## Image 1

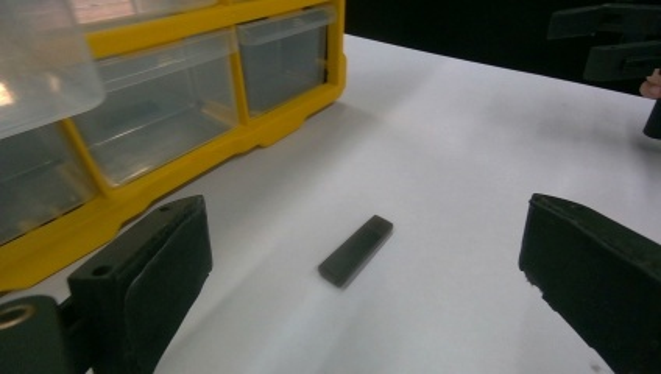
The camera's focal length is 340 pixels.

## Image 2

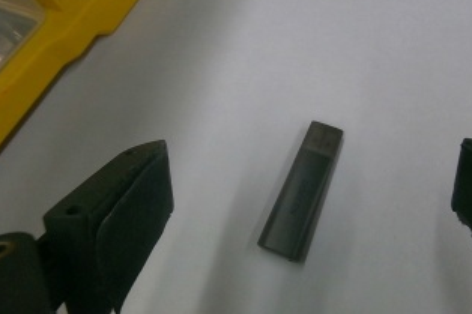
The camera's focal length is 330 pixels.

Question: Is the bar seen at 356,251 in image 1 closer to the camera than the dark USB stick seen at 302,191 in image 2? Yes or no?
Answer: no

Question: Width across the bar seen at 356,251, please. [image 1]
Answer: 1.9 cm

